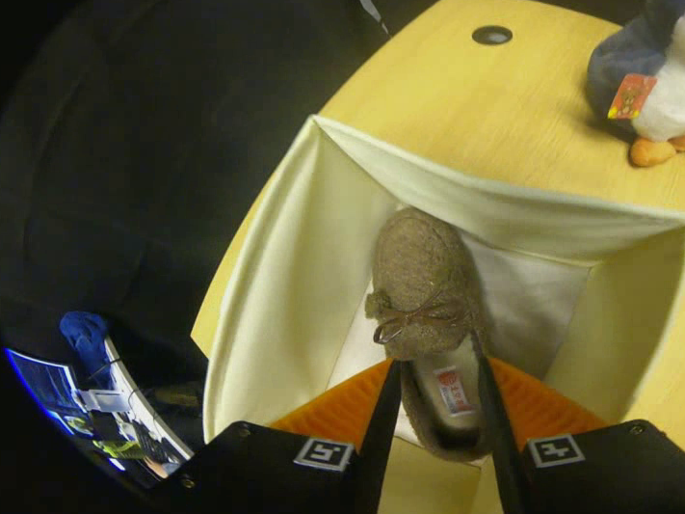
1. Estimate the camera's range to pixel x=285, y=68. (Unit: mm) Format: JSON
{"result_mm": 545}
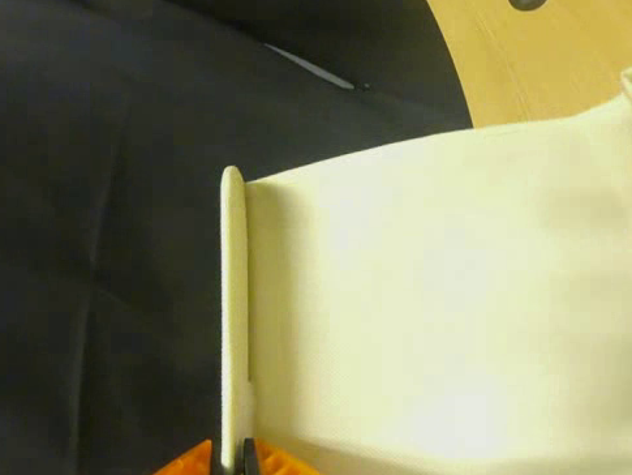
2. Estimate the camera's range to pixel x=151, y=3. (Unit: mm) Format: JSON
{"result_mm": 561}
